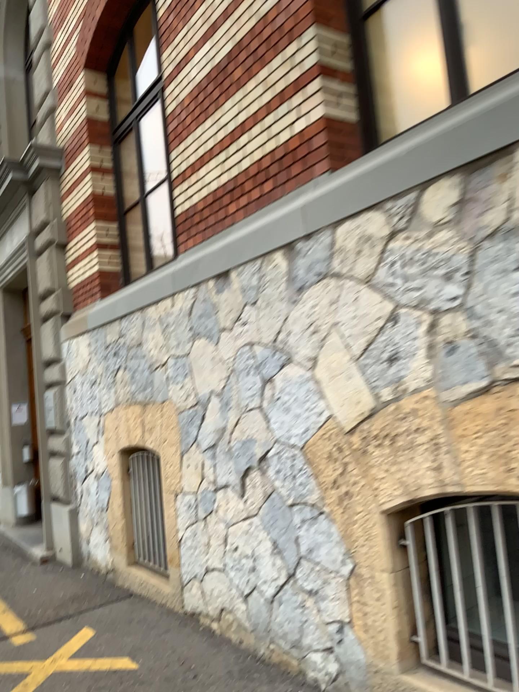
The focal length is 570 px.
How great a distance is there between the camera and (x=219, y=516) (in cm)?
372

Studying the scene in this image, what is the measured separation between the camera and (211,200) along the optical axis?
12.7ft

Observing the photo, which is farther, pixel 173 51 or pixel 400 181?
pixel 173 51

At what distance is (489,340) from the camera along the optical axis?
206cm

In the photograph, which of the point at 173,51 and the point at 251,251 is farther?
the point at 173,51

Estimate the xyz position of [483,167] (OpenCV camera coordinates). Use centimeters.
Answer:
(81, -62, 207)

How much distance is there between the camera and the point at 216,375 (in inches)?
145

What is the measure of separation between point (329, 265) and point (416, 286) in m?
0.54

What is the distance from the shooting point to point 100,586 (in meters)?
4.90

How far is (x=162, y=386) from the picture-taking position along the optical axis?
14.6ft

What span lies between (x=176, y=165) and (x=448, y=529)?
3.22m

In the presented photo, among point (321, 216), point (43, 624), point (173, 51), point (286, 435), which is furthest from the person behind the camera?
point (173, 51)

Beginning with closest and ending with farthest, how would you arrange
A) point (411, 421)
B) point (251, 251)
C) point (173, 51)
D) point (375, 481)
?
point (411, 421)
point (375, 481)
point (251, 251)
point (173, 51)

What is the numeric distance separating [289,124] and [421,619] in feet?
8.32

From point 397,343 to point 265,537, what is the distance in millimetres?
1521

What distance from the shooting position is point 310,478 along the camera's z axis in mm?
2900

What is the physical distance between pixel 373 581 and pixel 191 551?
5.96 feet

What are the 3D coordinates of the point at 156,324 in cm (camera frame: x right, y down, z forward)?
(-78, -11, 442)

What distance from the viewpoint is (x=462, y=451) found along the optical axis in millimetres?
2152

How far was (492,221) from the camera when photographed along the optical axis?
2041 millimetres

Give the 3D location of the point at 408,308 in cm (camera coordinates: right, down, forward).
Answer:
(62, -12, 236)

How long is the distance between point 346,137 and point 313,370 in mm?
1191

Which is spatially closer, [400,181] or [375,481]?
[400,181]
